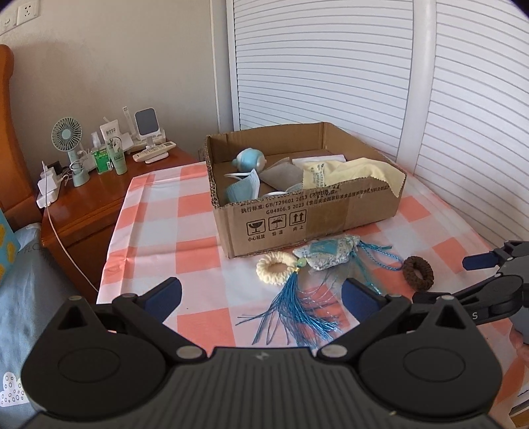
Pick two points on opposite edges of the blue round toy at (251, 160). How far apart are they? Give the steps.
Physical size ≈ 5.4 cm
Opposite edges: (232, 160), (265, 160)
Apparent size = 265 - 232 = 33 px
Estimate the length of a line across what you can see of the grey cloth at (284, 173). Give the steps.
Physical size ≈ 5.7 cm
Opposite edges: (266, 183), (299, 167)
Apparent size = √((299 - 266)² + (183 - 167)²) = 37 px
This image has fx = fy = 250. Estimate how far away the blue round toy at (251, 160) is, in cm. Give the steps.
Distance = focal length × physical size / apparent size = 250 × 5.4 / 33 = 40.9 cm
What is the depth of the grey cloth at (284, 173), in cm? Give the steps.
Distance = focal length × physical size / apparent size = 250 × 5.7 / 37 = 38.5 cm
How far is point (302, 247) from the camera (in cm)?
27.5
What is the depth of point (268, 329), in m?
0.218
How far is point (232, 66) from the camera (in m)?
0.860
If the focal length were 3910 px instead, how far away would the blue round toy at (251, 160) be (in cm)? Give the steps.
Distance = focal length × physical size / apparent size = 3910 × 5.4 / 33 = 639.8 cm
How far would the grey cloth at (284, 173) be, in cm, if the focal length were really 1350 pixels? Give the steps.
Distance = focal length × physical size / apparent size = 1350 × 5.7 / 37 = 208.0 cm
